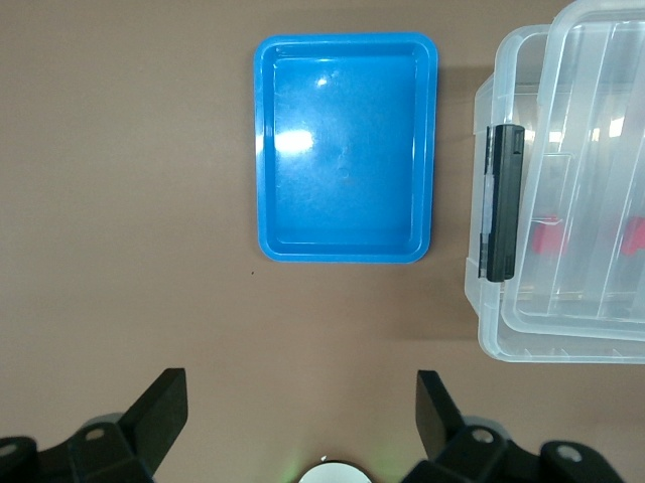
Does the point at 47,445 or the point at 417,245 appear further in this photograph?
the point at 47,445

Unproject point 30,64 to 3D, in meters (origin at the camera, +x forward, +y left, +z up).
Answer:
(0.606, 0.461, 0.283)

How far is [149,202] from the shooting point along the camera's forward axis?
636mm

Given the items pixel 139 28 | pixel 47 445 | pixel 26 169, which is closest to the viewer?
pixel 139 28

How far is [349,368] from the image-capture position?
0.670 meters

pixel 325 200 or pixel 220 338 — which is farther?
pixel 220 338

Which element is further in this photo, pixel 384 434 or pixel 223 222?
pixel 384 434

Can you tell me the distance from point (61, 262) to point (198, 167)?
0.294 metres

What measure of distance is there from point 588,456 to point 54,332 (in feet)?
2.659

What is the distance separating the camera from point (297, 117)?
598 mm

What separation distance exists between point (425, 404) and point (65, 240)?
27.83 inches

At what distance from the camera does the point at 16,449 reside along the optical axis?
3.81 inches

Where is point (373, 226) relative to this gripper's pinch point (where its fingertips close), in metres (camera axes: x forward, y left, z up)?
(0.459, -0.086, 0.092)

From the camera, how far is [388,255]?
2.001 feet

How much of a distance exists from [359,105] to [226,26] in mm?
231

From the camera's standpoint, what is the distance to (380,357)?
663mm

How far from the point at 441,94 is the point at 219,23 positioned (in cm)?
35.1

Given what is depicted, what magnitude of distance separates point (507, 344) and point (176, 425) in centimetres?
45.0

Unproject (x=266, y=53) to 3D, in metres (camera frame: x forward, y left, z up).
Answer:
(0.564, 0.086, 0.279)

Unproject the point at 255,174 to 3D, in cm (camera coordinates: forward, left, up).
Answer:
(62.0, 11.1, 11.3)

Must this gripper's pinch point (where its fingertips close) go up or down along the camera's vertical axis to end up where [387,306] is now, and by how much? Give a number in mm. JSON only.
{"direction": "down", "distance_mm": 38}

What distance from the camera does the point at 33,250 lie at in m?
0.660

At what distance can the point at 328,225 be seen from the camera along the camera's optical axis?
0.628 meters

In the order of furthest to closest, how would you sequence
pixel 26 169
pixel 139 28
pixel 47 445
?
1. pixel 47 445
2. pixel 26 169
3. pixel 139 28

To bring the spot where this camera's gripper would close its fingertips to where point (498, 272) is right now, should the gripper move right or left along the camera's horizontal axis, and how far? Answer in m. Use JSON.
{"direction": "right", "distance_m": 0.211}

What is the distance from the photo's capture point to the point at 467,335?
648 mm

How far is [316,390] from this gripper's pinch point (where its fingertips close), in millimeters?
551
